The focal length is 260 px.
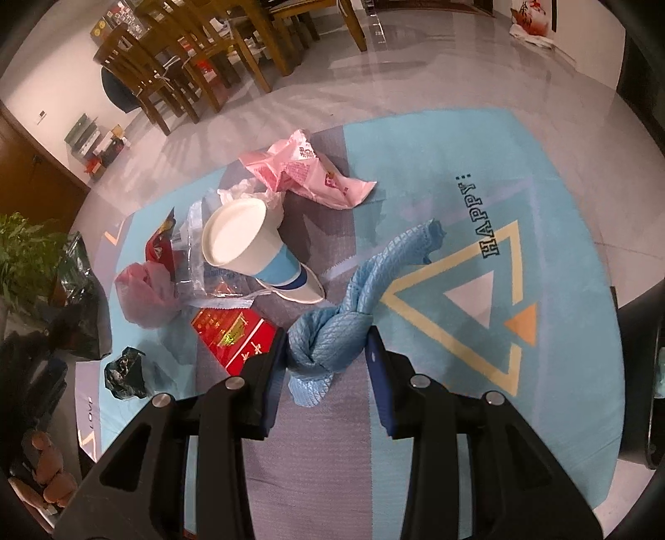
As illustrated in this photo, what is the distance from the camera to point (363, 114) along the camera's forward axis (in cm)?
78.5

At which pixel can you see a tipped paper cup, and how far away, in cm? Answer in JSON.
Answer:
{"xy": [253, 249], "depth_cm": 14.8}

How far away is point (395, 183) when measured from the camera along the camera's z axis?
0.233 metres

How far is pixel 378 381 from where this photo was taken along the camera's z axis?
3.52 inches

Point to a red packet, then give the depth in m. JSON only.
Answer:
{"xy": [233, 332], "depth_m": 0.199}

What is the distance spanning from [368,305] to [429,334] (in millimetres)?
86

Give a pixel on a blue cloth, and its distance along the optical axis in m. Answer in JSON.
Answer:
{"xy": [332, 332], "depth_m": 0.113}

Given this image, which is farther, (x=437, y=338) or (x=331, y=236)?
(x=331, y=236)

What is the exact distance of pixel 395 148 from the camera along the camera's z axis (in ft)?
0.827

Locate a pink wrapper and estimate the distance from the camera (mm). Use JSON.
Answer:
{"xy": [307, 170], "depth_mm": 198}

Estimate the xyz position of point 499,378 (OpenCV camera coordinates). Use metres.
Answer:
(0.124, 0.078, 0.144)

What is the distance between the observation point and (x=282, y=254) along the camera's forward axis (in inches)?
6.31

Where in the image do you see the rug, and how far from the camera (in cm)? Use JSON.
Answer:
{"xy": [513, 166], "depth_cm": 20.2}

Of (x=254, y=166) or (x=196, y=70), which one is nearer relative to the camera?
(x=254, y=166)

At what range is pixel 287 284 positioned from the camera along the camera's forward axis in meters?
0.177

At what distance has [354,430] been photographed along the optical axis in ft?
0.528

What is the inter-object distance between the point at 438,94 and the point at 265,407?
3.499ft

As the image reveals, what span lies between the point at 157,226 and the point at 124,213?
1.278 metres

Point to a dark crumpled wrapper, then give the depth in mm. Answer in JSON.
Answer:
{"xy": [124, 371], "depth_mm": 188}

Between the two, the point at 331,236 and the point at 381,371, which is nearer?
the point at 381,371

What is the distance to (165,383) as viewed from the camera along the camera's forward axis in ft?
0.720

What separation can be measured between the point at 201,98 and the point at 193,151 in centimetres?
89.8

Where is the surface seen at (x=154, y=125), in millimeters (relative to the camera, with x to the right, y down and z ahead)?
(-1650, -1369, 1697)
